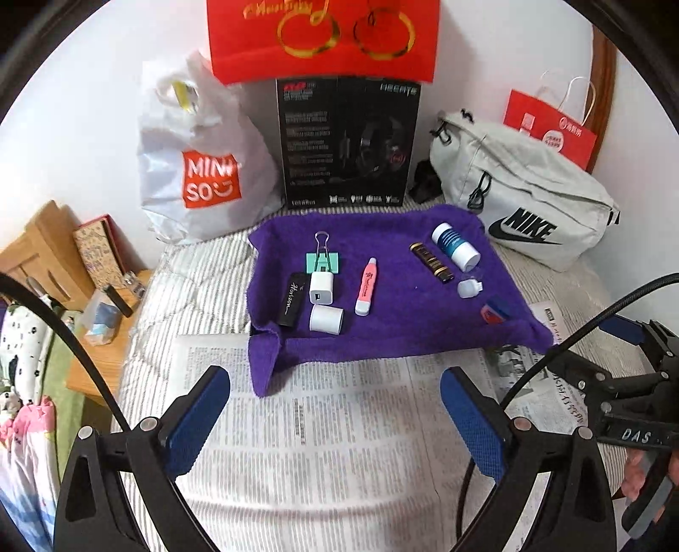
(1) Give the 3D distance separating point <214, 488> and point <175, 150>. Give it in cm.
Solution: roughly 40.3 centimeters
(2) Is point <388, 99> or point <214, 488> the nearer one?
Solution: point <214, 488>
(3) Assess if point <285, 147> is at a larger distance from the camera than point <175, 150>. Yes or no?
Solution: yes
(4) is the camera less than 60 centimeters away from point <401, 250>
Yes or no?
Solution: yes
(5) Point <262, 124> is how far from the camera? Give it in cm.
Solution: roughly 34.1 centimeters
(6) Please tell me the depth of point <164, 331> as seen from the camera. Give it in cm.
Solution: roughly 28.9 centimeters
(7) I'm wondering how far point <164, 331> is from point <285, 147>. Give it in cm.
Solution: roughly 31.7 centimeters
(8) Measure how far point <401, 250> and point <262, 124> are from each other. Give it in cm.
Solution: roughly 30.0 centimeters
